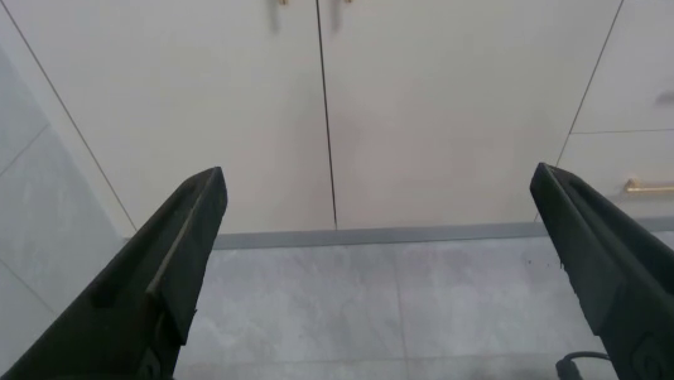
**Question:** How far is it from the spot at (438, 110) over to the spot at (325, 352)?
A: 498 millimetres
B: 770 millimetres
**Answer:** A

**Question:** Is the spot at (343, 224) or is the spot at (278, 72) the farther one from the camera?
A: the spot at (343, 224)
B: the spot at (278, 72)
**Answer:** A

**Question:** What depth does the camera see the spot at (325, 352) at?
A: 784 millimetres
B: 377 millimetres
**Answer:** A

